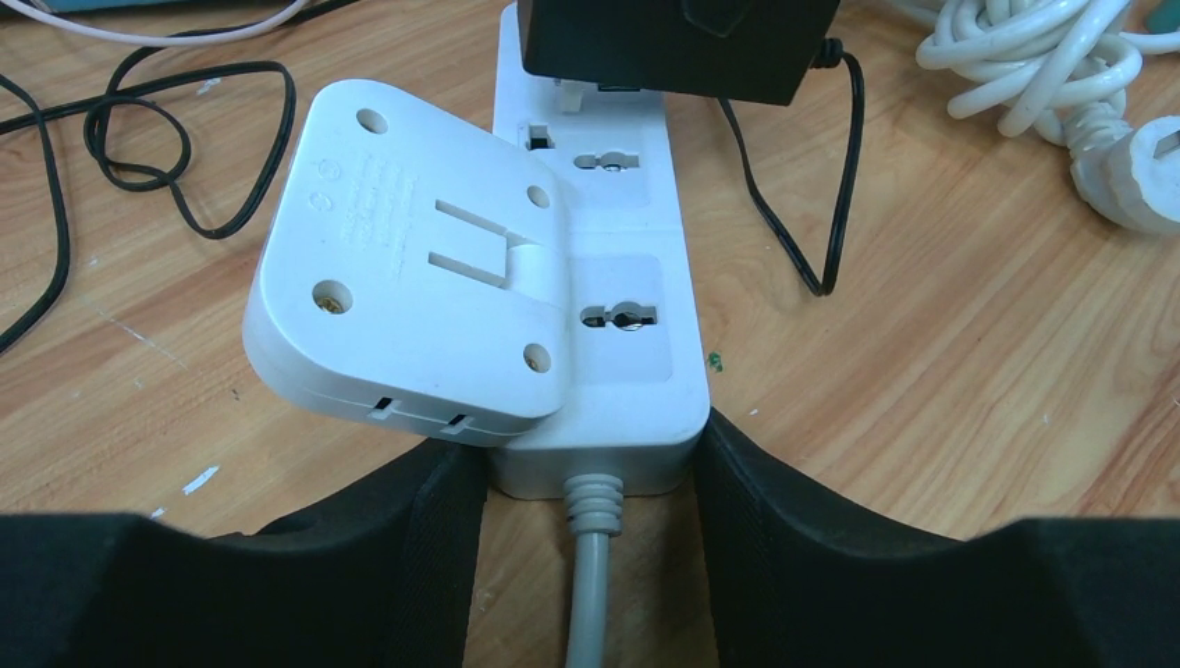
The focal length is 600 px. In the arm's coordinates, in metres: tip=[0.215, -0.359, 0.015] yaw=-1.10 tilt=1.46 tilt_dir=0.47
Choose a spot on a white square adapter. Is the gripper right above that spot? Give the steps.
White square adapter: pixel (473, 306)
Spot straight below the gripper: (597, 414)
Gap right in the image: about -0.023 m
Gap up in the image: about -0.005 m (measured in the arm's xy plane; from this camera angle, the point appears above the landing spot)
Image right, in the arm's axes = (cos(yaw), sin(yaw)) = (cos(-1.10), sin(-1.10)) = (0.454, -0.891)
Image up, in the arm's axes = (-sin(yaw), cos(yaw)) = (0.891, 0.454)
Move = gap right * image right + gap up * image up = -0.023 * (0.454, -0.891) + (-0.005) * (0.891, 0.454) = (-0.015, 0.018) m
Target = tip + move = (0.215, -0.359) + (-0.015, 0.018) = (0.200, -0.341) m
Length of the move = sqrt((-0.015)^2 + 0.018^2) = 0.023 m
Lined up (within 0.02 m)? 0.023 >= 0.02, so no
